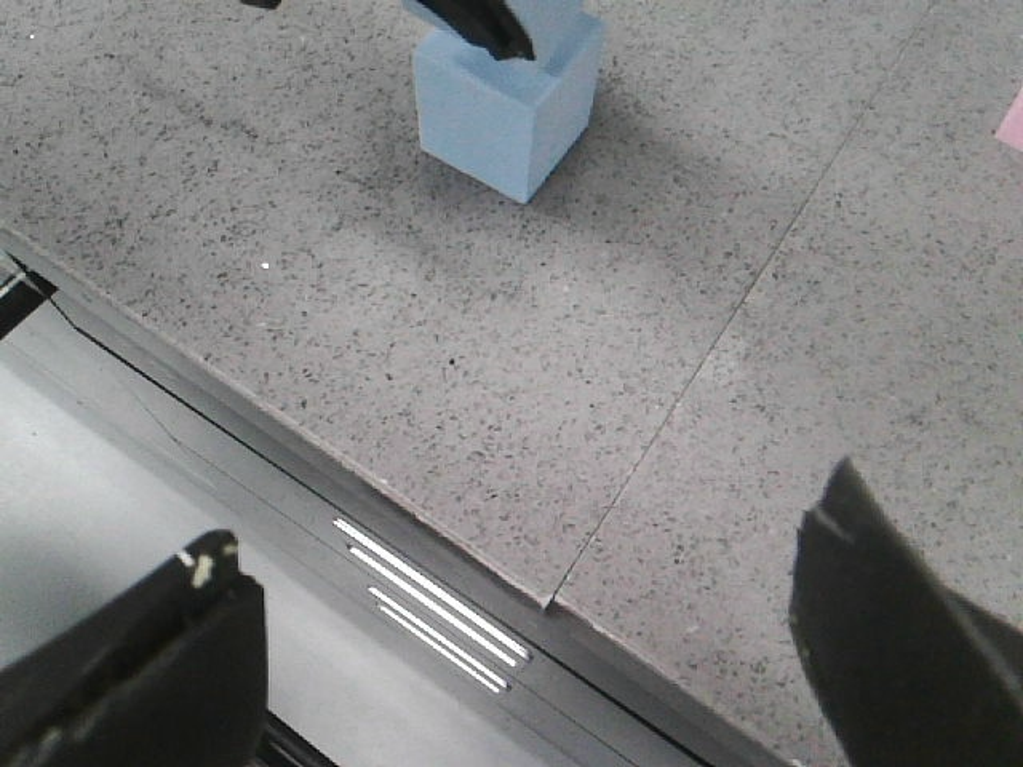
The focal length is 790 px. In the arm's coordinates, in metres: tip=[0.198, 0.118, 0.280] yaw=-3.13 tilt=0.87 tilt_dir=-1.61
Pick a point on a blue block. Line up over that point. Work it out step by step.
Blue block: pixel (502, 120)
Going straight down, the gripper lands at: (499, 708)
Offset right in the image: about 0.003 m
Offset up in the image: about 0.216 m
Image right, in the arm's axes = (cos(yaw), sin(yaw)) = (cos(-3.13), sin(-3.13)) = (-1.000, -0.012)
Image up, in the arm's axes = (-sin(yaw), cos(yaw)) = (0.012, -1.000)
Move = offset right * image right + offset up * image up = 0.003 * (-1.000, -0.012) + 0.216 * (0.012, -1.000) = (0.000, -0.216) m
New position = tip + move = (0.198, 0.118) + (0.000, -0.216) = (0.198, -0.098) m
Length of the move = sqrt(0.000^2 + (-0.216)^2) = 0.216 m
Lined up to begin with (within 0.02 m)? 0.216 >= 0.02, so no
